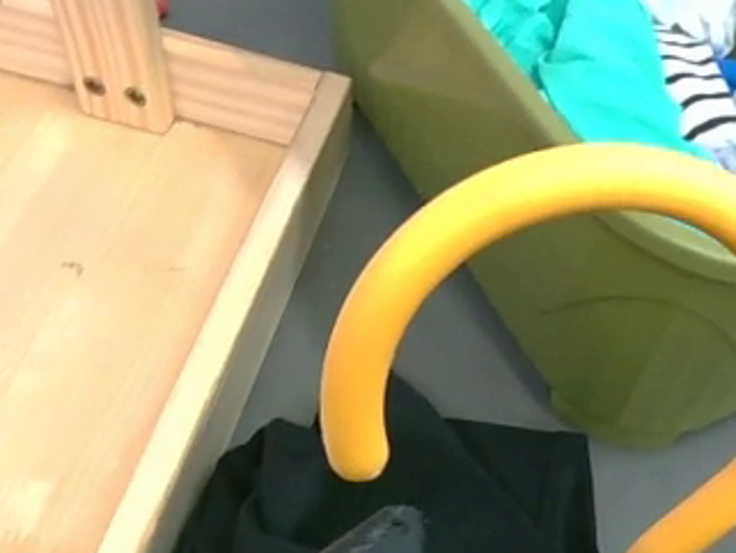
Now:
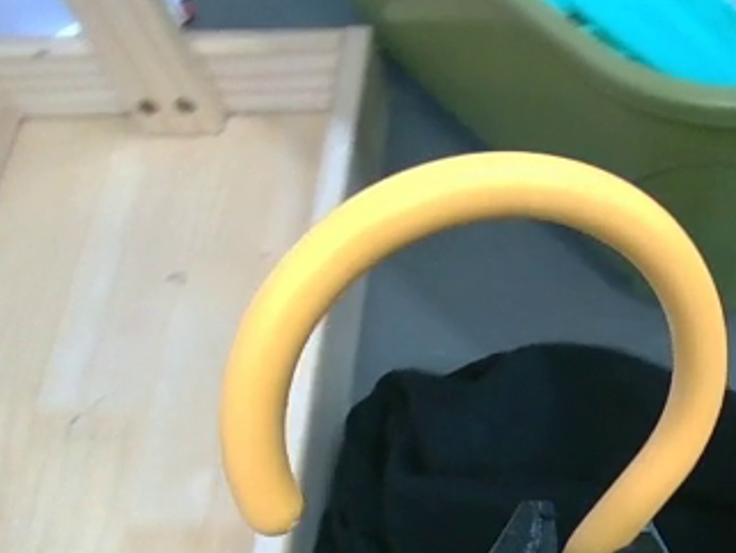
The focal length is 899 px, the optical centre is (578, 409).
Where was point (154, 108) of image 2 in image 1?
[100, 90]
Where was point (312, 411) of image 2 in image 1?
[190, 444]
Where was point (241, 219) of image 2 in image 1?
[163, 225]
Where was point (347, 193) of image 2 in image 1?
[286, 231]
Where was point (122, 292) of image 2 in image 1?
[8, 265]
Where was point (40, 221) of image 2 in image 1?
out of view
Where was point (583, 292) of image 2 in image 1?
[498, 391]
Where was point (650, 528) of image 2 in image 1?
on the gripper
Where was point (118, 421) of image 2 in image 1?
out of view
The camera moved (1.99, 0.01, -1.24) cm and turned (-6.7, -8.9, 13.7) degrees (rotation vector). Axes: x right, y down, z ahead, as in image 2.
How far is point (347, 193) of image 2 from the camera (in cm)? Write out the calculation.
Same point in image 1: (286, 231)
Lens distortion: small
Without the rotation = (286, 231) rotated by (6.7, 8.9, -13.7) degrees = (382, 187)
Parallax in x = 382 − 347 = 35 px
Pixels from centre = 382 − 578 = -196 px
Depth = (focal length × move right − pixels from centre × move ahead) / parallax = (899 × 1.99 − (-196) × (-1.24)) / 35 = (1789.01 − 243.04) / 35 = 1545.97 / 35 = 44.2 cm
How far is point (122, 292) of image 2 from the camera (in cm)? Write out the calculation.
Same point in image 1: (8, 265)
Lens distortion: too large to triangulate
Depth by eye ≈ 47.3 cm
